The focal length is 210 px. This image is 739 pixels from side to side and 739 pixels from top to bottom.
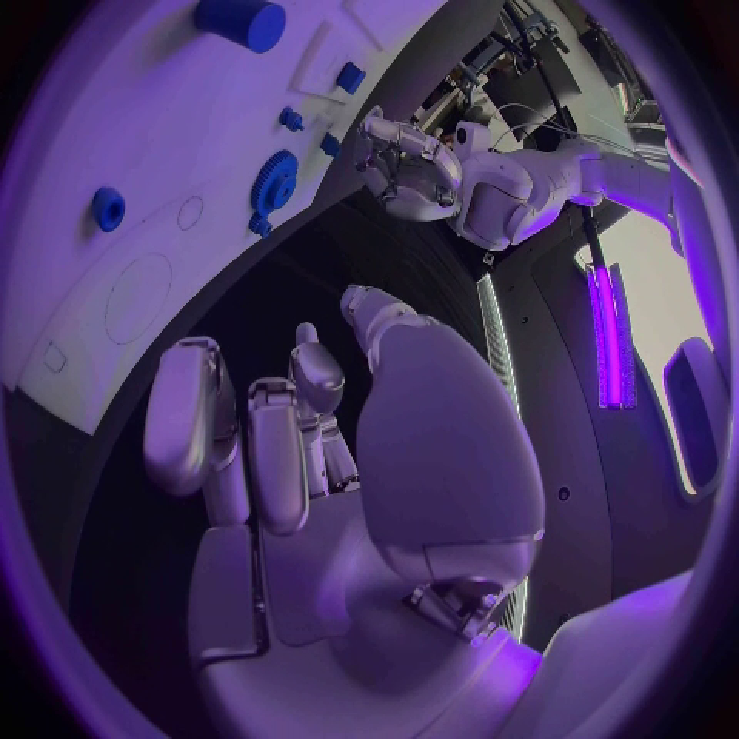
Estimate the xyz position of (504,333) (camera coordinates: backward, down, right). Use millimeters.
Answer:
(-1815, -292, 1418)

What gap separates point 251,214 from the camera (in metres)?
0.185

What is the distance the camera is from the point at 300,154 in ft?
0.610

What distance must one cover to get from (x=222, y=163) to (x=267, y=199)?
0.076 metres

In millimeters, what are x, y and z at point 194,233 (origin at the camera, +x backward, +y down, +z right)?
(-120, -88, -137)

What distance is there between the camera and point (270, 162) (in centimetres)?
14.6

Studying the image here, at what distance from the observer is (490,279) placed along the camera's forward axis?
2.294 m

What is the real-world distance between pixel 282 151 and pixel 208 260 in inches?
4.46

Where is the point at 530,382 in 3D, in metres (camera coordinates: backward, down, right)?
(-1.372, 0.087, 1.351)

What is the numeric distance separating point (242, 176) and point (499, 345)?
87.11 inches

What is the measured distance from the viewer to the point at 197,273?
0.156 meters

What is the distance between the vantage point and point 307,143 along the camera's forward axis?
179 mm

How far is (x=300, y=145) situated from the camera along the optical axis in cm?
17.1

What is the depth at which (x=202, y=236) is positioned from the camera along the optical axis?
0.132 meters

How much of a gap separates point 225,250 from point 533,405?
1.843 meters

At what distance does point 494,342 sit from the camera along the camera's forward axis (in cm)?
187.4

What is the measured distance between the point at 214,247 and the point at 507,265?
292.6cm

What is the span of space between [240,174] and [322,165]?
17.6 centimetres
